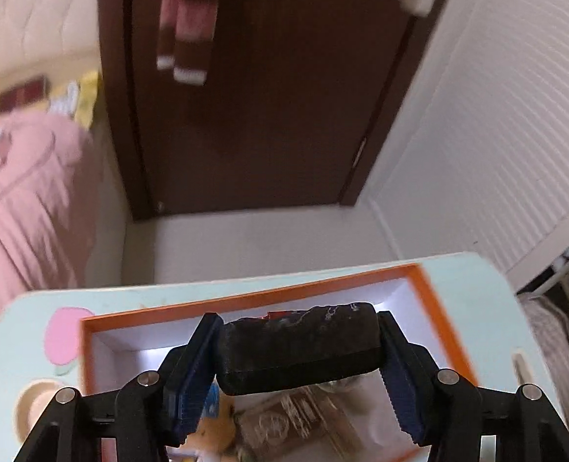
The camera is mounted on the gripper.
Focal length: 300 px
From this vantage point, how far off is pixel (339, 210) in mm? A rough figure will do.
1116 millimeters
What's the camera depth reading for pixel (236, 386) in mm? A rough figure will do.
86 millimeters
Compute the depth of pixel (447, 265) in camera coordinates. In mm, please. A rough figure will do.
329 millimeters
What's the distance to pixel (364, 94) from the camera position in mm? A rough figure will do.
741 millimeters
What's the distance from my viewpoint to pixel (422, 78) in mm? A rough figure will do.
698 millimeters
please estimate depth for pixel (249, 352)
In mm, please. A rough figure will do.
88 millimeters
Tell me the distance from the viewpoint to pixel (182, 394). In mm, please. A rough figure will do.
66 millimeters
